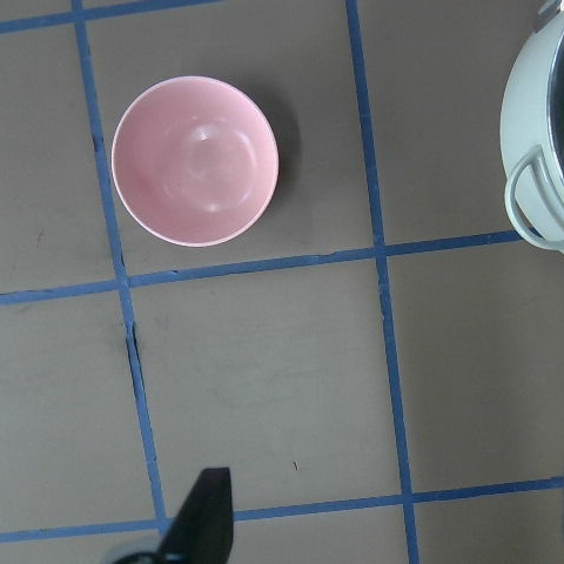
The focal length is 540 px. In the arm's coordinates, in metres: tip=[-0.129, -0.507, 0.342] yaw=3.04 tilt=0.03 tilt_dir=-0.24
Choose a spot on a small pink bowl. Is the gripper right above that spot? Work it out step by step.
Small pink bowl: pixel (193, 152)
Going straight down, the gripper lands at: (378, 308)
Error right in the image ≈ -0.162 m
Error up in the image ≈ 0.142 m
Image right, in the arm's axes = (cos(yaw), sin(yaw)) = (cos(3.04), sin(3.04)) = (-0.995, 0.101)
Image up, in the arm's axes = (-sin(yaw), cos(yaw)) = (-0.101, -0.995)
Move = error right · image right + error up · image up = -0.162 · (-0.995, 0.101) + 0.142 · (-0.101, -0.995) = (0.147, -0.158) m
Goal = tip + move = (-0.129, -0.507) + (0.147, -0.158) = (0.018, -0.665) m
Distance to move = √(0.147² + (-0.158)²) = 0.216 m
Lined up (within 0.02 m)? 0.216 ≥ 0.02, so no
